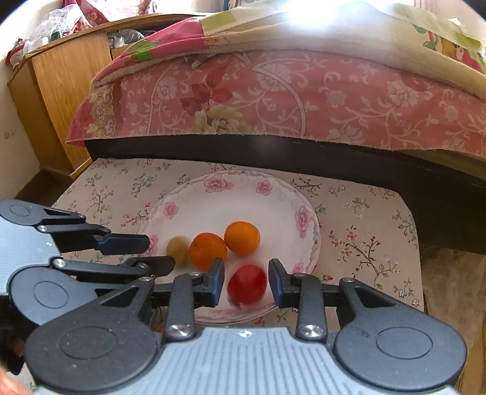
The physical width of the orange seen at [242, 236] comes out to 0.03 meters.
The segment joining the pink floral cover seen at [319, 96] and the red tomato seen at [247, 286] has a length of 0.23 meters.
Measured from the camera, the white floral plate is 0.27 meters away.
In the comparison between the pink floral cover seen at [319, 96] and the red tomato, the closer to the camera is the red tomato.
